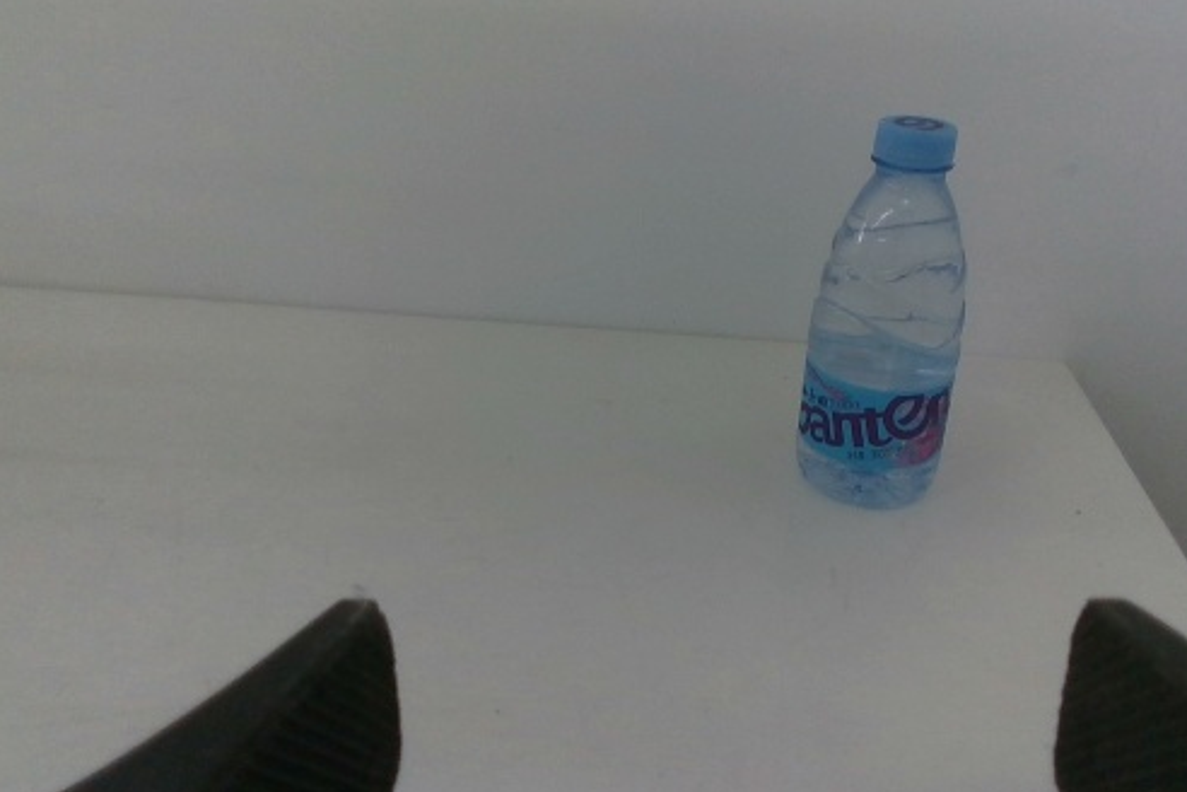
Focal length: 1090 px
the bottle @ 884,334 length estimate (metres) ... 0.17
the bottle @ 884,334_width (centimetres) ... 6
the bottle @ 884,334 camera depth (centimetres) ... 45
